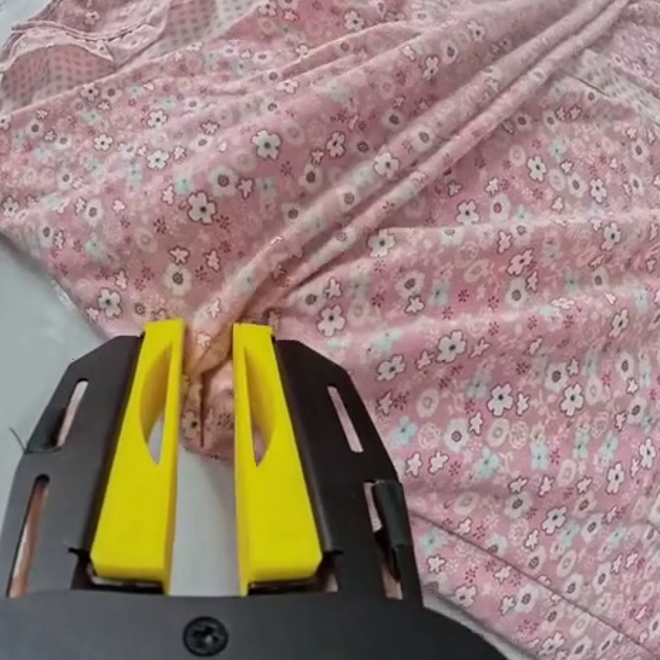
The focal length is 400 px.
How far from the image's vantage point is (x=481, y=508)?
15.6 centimetres

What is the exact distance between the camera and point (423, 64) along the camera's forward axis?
0.180 m

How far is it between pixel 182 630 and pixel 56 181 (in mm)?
217

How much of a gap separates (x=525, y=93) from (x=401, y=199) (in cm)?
10.0

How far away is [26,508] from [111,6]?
12.89 inches

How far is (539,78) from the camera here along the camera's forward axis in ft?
0.602

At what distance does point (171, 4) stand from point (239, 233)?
0.180m

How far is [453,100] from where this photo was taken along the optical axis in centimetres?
18.4

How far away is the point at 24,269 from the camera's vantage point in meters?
0.178

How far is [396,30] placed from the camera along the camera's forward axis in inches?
7.29

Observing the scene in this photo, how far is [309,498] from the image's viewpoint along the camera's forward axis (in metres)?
0.075

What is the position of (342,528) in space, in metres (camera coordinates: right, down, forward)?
(0.004, 0.036, 0.070)

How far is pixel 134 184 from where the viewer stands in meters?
0.167

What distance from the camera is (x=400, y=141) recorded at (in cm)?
17.9

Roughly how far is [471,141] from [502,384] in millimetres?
112

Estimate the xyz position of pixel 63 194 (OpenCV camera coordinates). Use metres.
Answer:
(-0.134, -0.073, 0.169)

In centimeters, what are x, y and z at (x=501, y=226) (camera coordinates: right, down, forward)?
(7.7, -4.3, 17.0)

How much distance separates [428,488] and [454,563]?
3.6cm
